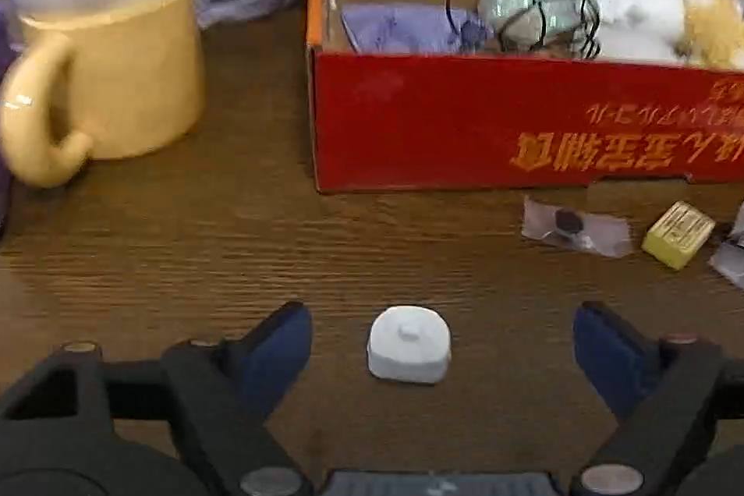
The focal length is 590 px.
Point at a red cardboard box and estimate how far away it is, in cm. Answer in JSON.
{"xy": [392, 119], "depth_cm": 23.8}
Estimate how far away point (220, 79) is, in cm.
33.4
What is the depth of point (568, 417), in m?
0.178
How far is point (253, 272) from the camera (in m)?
0.217
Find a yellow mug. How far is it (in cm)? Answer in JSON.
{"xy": [119, 76], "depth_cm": 24.0}
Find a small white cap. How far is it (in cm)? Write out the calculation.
Pixel: (409, 341)
Edges: (368, 342), (449, 345)
Span in the image = √((449 − 368)² + (345 − 342)²) = 81 px
True span ≈ 2.7 cm
Depth = focal length × true span / span in the image = 590 × 2.7 / 81 = 19.7 cm
